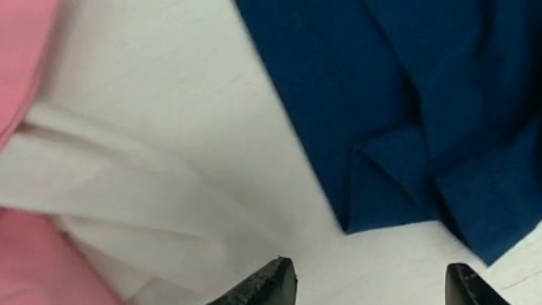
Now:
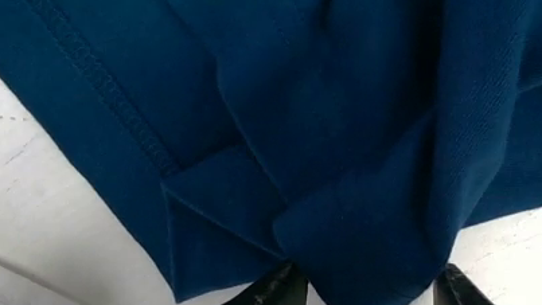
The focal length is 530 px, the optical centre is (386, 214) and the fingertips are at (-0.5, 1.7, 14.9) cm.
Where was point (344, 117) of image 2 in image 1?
[483, 111]
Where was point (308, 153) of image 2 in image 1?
[458, 132]
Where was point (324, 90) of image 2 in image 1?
[473, 92]
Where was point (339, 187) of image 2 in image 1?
[485, 158]
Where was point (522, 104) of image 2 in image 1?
out of view
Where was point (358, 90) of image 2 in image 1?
[494, 94]
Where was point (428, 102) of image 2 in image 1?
[540, 107]
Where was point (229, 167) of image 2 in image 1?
[404, 139]
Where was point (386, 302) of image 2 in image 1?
[502, 244]
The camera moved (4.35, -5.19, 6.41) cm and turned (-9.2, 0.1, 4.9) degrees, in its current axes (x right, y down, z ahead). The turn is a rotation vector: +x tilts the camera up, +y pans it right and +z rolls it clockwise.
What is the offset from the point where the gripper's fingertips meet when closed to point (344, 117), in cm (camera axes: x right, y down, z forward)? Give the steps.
Same point in image 1: (483, 111)
Lens distortion: small
Corrected for the turn = (483, 111) rotated by (9.2, -0.1, -4.9) degrees = (473, 11)
Disparity in x = 473 - 344 = 129 px
Pixels from centre = 473 - 386 = 87 px
Depth = (focal length * move right - pixels from centre * move ahead) / disparity = (530 * 4.35 - 87 * 6.41) / 129 = (2305.5 - 557.67) / 129 = 1747.83 / 129 = 13.5 cm
Right of the camera = (x - centre x) * depth / focal length = (344 - 386) * 13.5 / 530 = -1.1 cm
Down from the camera = (y - centre y) * depth / focal length = (117 - 214) * 13.5 / 530 = -2.5 cm
From the fingertips = (right, down, depth) - fingertips = (-1.1, -2.5, 13.5) - (-0.5, 1.7, 14.9) = (-0.6, -4.2, -1.4) cm
Between the fingers? no
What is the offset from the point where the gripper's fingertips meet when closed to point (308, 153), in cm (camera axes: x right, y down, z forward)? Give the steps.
Same point in image 1: (458, 132)
Lens distortion: small
Corrected for the turn = (458, 132) rotated by (9.2, -0.1, -4.9) degrees = (449, 36)
Disparity in x = 449 - 308 = 141 px
Pixels from centre = 449 - 386 = 63 px
Depth = (focal length * move right - pixels from centre * move ahead) / disparity = (530 * 4.35 - 63 * 6.41) / 141 = (2305.5 - 403.83) / 141 = 1901.67 / 141 = 13.5 cm
Right of the camera = (x - centre x) * depth / focal length = (308 - 386) * 13.5 / 530 = -2.0 cm
Down from the camera = (y - centre y) * depth / focal length = (153 - 214) * 13.5 / 530 = -1.6 cm
From the fingertips = (right, down, depth) - fingertips = (-2.0, -1.6, 13.5) - (-0.5, 1.7, 14.9) = (-1.5, -3.3, -1.4) cm
Between the fingers? no
